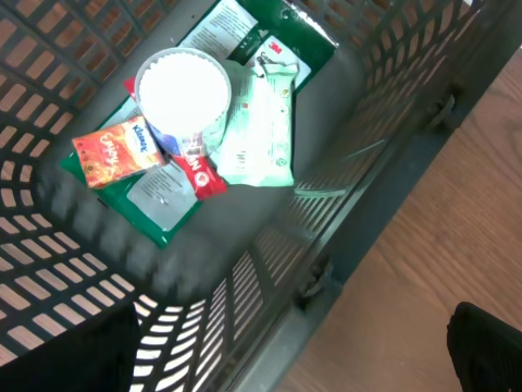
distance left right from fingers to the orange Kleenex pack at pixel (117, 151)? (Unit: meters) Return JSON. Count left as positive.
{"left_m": 0.171}
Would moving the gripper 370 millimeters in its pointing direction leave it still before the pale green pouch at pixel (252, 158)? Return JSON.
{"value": false}
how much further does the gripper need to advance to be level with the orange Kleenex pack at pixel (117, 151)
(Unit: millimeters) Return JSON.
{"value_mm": 261}
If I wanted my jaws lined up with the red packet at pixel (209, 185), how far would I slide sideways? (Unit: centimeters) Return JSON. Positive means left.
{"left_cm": 8.6}
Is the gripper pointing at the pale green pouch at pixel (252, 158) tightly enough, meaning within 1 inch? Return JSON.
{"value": false}
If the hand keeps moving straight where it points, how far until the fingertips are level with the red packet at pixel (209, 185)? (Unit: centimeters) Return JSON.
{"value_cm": 27.2}
